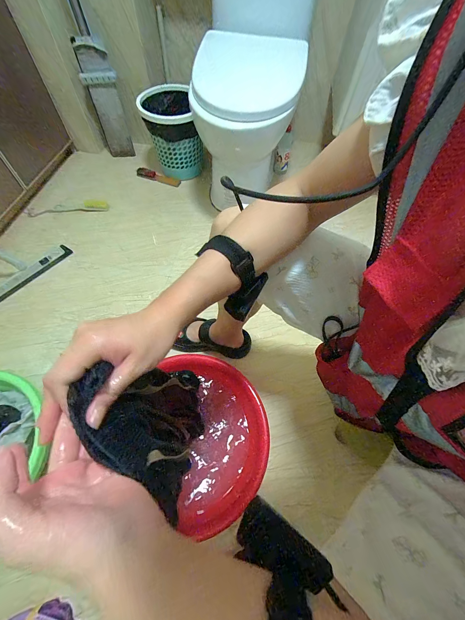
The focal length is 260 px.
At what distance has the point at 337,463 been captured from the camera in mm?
664

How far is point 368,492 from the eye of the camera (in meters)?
0.326

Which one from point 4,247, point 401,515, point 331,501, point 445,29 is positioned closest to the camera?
point 445,29

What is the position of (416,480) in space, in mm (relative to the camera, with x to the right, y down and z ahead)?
(218, 202, 306)

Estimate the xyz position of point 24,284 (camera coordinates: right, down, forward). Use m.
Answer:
(-0.698, -0.087, 0.868)

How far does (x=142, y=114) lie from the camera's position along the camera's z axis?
0.919m

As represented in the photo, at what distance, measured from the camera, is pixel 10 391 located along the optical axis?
0.626m

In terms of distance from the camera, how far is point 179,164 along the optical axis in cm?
108.6

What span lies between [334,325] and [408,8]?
0.343 meters

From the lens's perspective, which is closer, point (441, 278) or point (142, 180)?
point (441, 278)

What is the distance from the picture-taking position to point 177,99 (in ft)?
3.378

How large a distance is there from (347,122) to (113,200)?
92.8 centimetres

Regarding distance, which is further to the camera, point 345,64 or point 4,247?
point 345,64

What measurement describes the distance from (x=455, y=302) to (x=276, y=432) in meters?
0.602

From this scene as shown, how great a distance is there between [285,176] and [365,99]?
46.4 centimetres

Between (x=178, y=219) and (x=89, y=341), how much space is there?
0.945 metres

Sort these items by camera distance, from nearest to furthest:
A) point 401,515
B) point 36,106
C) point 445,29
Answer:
point 445,29
point 401,515
point 36,106

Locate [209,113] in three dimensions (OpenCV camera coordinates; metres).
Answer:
(-0.059, -0.507, 0.665)

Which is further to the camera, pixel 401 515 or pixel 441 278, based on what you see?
pixel 401 515

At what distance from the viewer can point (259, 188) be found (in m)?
1.210

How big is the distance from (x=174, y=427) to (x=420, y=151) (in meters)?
0.654

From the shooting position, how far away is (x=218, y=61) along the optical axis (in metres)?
0.910

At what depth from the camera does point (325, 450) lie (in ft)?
2.237
